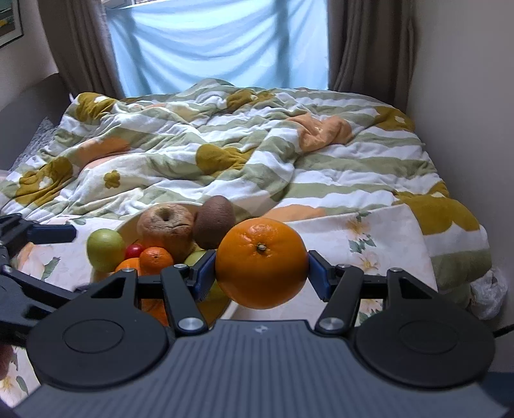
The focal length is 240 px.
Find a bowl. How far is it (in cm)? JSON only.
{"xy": [220, 308], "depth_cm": 21.7}
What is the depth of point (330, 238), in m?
0.292
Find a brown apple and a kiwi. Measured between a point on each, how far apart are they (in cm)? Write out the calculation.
Brown apple: pixel (164, 225), depth: about 23.8 cm
Kiwi: pixel (215, 219), depth: about 23.7 cm
Difference across the image: about 5.6 cm
Depth difference = 23.8 - 23.7 = 0.1 cm
Total distance = sqrt(difference across the image^2 + depth difference^2) = sqrt(5.6^2 + 0.1^2) = 5.6 cm
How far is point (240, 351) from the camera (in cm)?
4.7
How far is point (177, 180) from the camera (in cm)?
66.9
